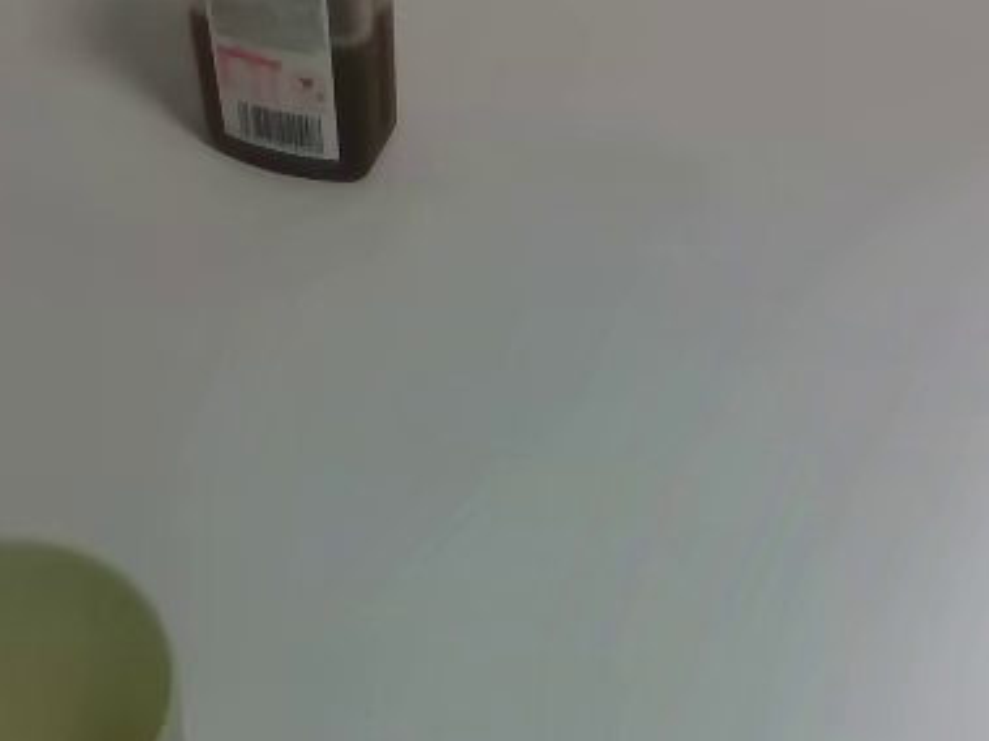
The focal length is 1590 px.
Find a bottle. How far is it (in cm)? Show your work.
Pixel: (296, 63)
Endpoints: (202, 76), (395, 76)
Size in pixels = 395 - 202 = 193 px
True size ≈ 6.2 cm
Depth = focal length × true size / size in pixels = 1590 × 6.2 / 193 = 51.1 cm
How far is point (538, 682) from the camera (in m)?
0.43
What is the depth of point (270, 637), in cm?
43.6
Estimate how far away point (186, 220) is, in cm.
53.1
